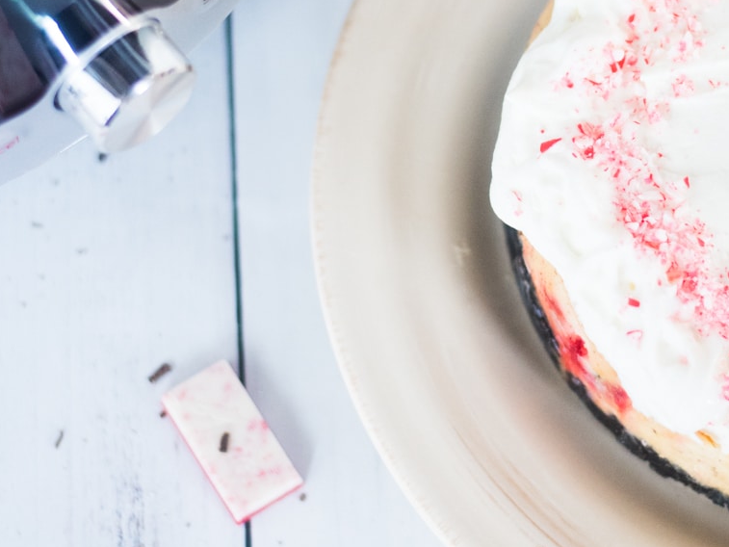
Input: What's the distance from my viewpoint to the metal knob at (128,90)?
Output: approximately 39.3 cm
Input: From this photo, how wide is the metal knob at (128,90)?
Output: approximately 2.5 cm
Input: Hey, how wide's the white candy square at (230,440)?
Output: approximately 1.9 cm
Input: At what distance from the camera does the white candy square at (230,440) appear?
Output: approximately 48.7 cm
